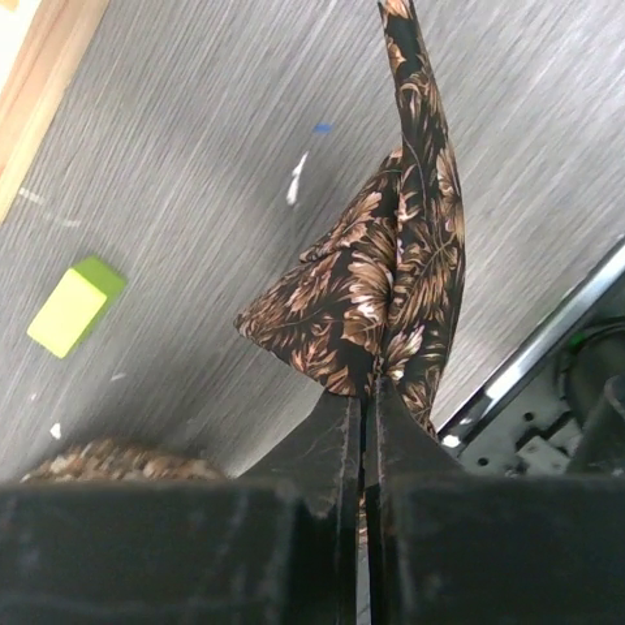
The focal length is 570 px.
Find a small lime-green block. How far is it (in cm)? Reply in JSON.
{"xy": [90, 285], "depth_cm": 29.5}
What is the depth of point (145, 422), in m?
0.354
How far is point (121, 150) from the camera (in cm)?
29.1
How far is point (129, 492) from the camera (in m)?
0.034
